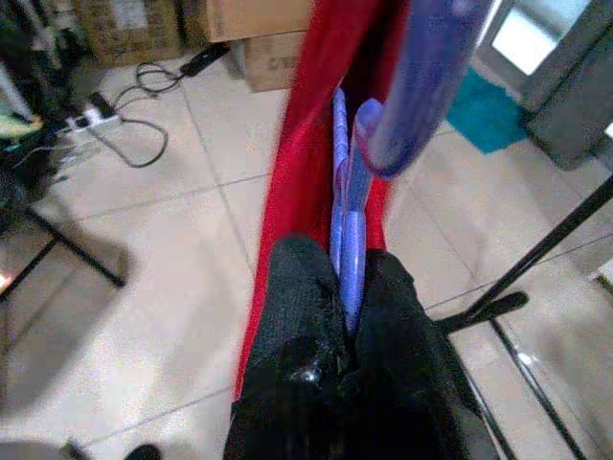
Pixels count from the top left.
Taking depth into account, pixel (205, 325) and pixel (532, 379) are 74.0cm apart.
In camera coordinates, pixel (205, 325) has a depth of 86.1cm.
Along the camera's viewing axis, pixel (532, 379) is 86.0cm out.
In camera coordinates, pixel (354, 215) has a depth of 8.1cm.
